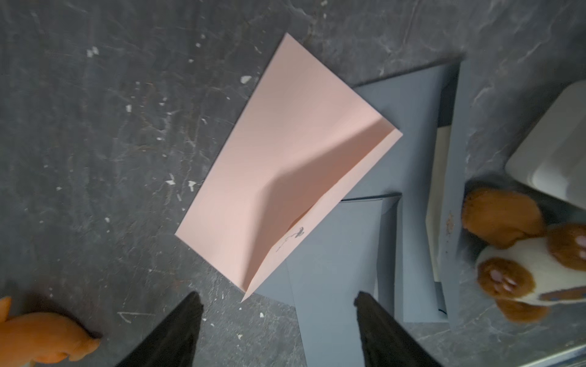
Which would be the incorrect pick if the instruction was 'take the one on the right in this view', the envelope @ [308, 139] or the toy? The envelope
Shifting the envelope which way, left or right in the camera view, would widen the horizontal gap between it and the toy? Left
